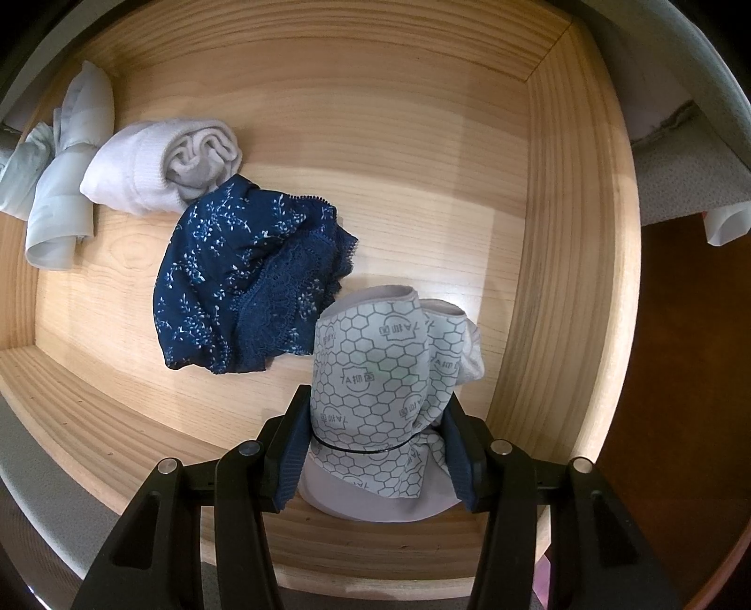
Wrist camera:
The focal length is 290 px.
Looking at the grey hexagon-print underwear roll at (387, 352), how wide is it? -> 4.7 centimeters.
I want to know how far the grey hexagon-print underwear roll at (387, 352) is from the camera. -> 8.9 centimeters.
